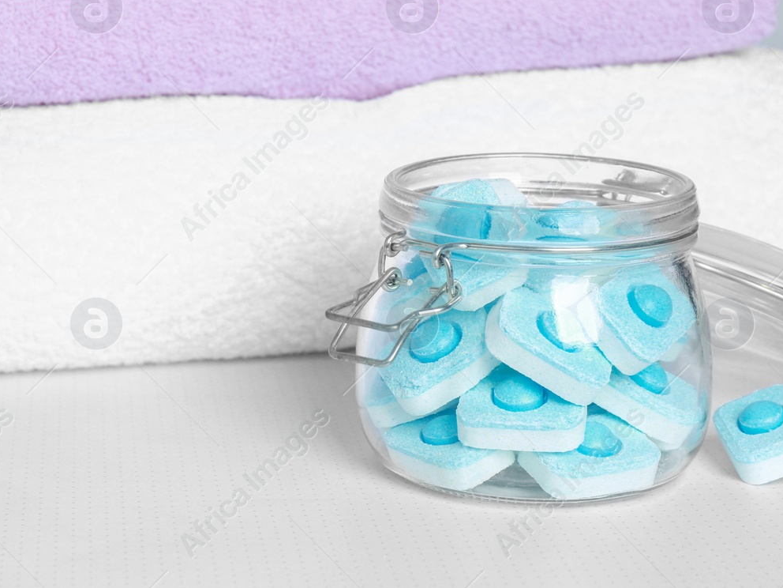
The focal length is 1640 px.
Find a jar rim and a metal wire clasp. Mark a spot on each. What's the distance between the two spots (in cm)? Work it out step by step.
Jar rim: pixel (552, 185), depth ≈ 53.6 cm
Metal wire clasp: pixel (391, 286), depth ≈ 48.2 cm
Gap across the image ≈ 6.4 cm
Depth gap = 53.6 − 48.2 = 5.4 cm
Distance = √(gap across the image² + depth gap²) = √(6.4² + 5.4²) = 8.4 cm
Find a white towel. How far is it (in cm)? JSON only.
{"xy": [280, 193], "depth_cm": 55.5}
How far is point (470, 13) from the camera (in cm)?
57.0
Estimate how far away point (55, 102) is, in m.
0.56
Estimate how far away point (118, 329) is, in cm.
55.7
